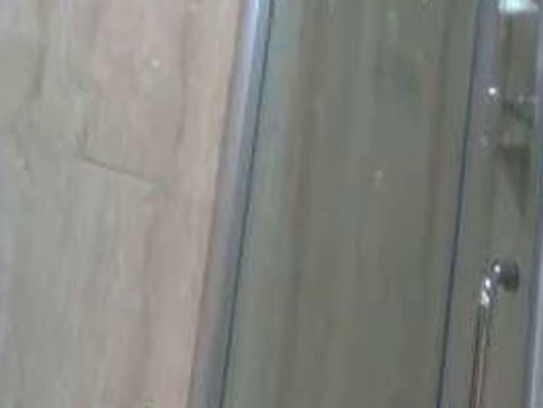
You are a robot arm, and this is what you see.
Range to the spot at pixel (410, 46)? Tell me briefly.
Answer: Somewhere near 72.3 cm.
What's the distance from my viewpoint to the spot at pixel (537, 267)? Tell me briefly.
Answer: About 58.9 cm.
depth of the spot at pixel (277, 374)
Tell me briefly.
Answer: Looks like 81.3 cm.
Range to the spot at pixel (400, 283)? Tell me briefly.
Answer: The spot at pixel (400, 283) sits about 67.5 cm away.
Is the spot at pixel (296, 33) less than 57 cm out from the lens?
Answer: No.
